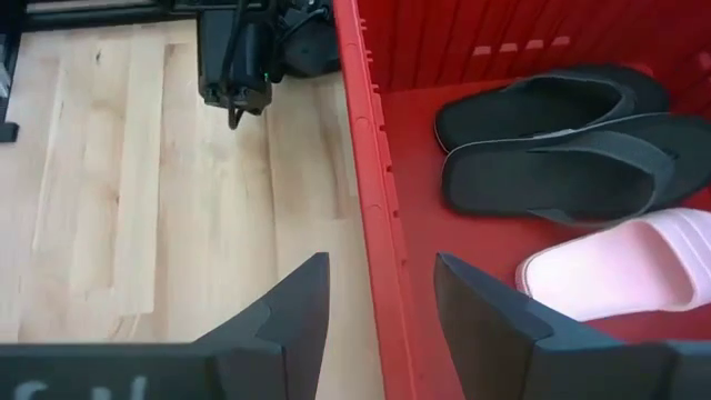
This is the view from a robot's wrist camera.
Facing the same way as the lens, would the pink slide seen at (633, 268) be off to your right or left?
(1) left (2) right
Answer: (2) right
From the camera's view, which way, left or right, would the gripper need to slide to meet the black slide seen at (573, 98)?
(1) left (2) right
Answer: (2) right
